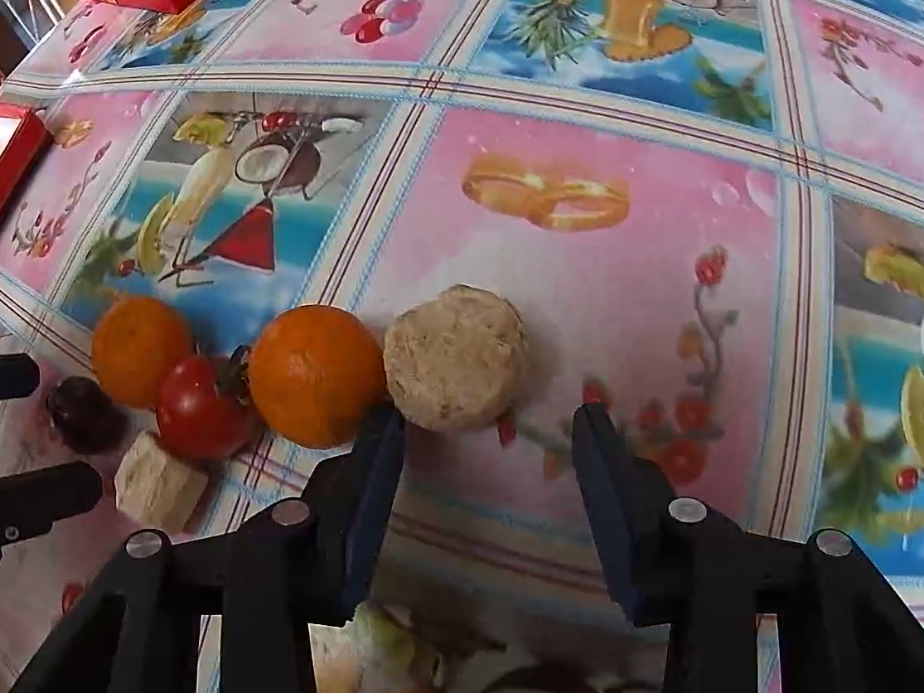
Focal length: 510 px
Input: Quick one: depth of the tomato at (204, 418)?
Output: 113 millimeters.
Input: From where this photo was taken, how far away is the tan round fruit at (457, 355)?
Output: 115 millimeters.
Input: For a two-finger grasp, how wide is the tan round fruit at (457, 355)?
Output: 34 millimeters.
